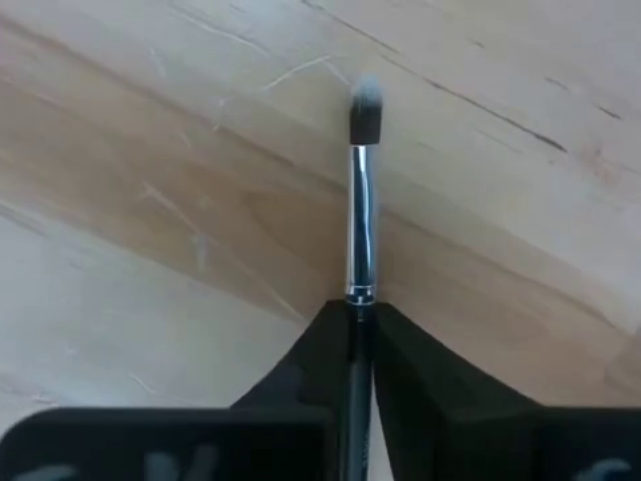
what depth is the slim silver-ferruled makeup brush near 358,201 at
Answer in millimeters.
It's roughly 93 mm from the lens.
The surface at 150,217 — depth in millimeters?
The surface at 150,217 sits about 90 mm away.
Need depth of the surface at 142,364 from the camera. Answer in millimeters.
Somewhere near 100 mm.
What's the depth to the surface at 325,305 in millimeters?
Roughly 101 mm from the viewpoint.
